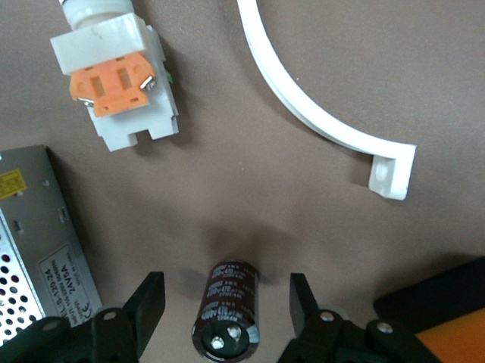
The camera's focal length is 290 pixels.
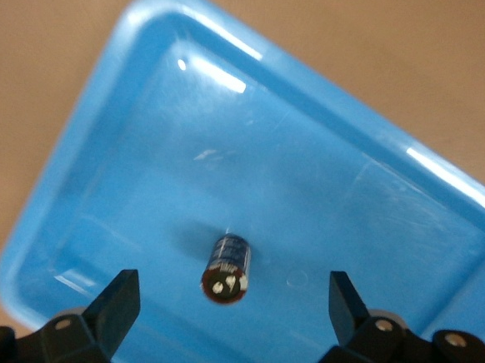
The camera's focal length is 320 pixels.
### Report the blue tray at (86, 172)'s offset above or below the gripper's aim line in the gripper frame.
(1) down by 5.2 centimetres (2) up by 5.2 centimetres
2

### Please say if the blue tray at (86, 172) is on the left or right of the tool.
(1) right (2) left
2

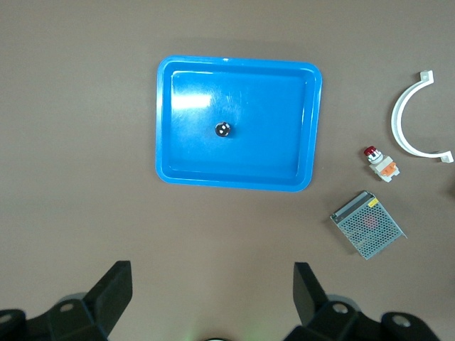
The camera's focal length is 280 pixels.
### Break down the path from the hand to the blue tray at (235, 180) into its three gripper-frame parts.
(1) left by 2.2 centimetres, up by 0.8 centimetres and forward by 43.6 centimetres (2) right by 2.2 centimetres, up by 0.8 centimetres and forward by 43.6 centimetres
2

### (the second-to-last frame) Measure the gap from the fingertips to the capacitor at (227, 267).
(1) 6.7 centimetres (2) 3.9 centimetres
2

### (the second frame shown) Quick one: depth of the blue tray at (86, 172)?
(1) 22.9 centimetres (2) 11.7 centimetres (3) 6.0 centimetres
1

